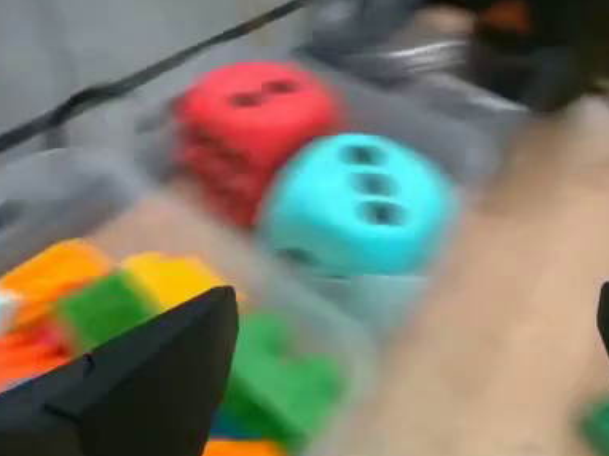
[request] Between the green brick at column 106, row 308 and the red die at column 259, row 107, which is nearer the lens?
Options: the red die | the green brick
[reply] the green brick
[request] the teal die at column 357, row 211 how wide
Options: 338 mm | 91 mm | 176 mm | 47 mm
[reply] 91 mm
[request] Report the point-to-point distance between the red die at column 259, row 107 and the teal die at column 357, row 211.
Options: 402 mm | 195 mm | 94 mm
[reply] 94 mm
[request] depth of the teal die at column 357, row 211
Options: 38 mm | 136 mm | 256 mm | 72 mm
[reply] 256 mm
